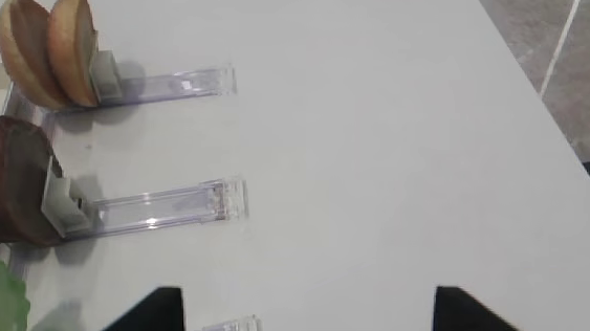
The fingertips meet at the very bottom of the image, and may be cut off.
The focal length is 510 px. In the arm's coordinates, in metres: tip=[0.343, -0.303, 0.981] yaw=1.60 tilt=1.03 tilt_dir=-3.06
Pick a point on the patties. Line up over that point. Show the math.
Patties: pixel (14, 178)
Going straight down, the gripper lands: below the picture
Gap right in the picture ≈ -0.200 m
Gap up in the picture ≈ 0.166 m
Picture right, in the arm's axes = (cos(yaw), sin(yaw)) = (cos(1.60), sin(1.60)) = (-0.029, 1.000)
Picture up, in the arm's axes = (-sin(yaw), cos(yaw)) = (-1.000, -0.029)
Move = gap right * picture right + gap up * picture up = -0.200 * (-0.029, 1.000) + 0.166 * (-1.000, -0.029) = (-0.160, -0.205) m
Target = tip + move = (0.343, -0.303) + (-0.160, -0.205) = (0.183, -0.508) m
Length of the move = sqrt((-0.160)^2 + (-0.205)^2) = 0.260 m
Lined up before the move (within 0.02 m)? 0.260 >= 0.02, so no
